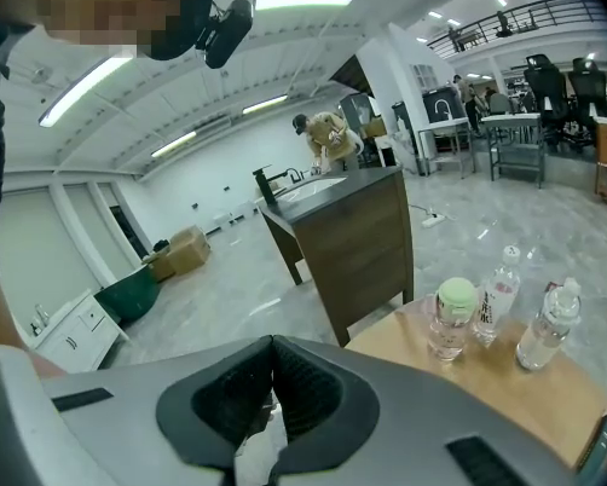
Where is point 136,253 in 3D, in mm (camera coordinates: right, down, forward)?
(-3511, 198, 2898)

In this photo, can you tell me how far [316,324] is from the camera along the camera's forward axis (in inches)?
42.33

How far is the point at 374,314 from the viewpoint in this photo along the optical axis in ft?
3.25

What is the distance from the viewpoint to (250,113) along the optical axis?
4.26 meters

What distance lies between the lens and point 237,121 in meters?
4.25

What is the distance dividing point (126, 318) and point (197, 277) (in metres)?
1.32

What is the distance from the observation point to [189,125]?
3.12m

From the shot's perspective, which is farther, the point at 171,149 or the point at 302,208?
the point at 171,149

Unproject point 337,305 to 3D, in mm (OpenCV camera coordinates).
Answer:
(139, 242, 698)

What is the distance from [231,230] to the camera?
4.53 meters

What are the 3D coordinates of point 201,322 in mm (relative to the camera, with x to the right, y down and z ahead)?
(-940, 749, 1453)

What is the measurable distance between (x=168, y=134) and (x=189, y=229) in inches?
88.32

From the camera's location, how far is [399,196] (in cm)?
65.3

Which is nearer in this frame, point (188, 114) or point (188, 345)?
point (188, 345)

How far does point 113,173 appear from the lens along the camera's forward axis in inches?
111.32

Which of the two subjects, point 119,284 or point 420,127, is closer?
point 119,284

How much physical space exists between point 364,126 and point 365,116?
56.4 cm

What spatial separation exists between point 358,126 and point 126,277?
5.57 m

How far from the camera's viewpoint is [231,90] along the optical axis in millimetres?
2975

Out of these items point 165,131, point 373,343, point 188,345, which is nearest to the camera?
point 373,343

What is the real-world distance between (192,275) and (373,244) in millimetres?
2932

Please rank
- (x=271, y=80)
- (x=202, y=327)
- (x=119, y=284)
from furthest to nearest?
(x=271, y=80) → (x=119, y=284) → (x=202, y=327)

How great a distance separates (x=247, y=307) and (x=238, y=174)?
434.5 cm
